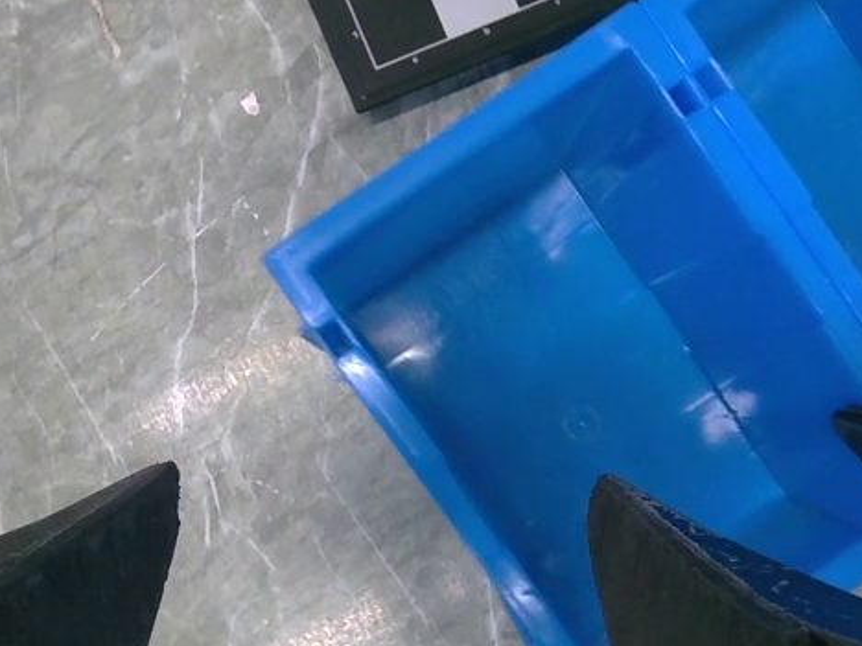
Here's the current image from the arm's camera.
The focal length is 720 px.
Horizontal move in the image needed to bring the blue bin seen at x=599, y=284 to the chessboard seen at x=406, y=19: left.
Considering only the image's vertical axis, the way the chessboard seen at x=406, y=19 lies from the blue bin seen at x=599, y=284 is up.
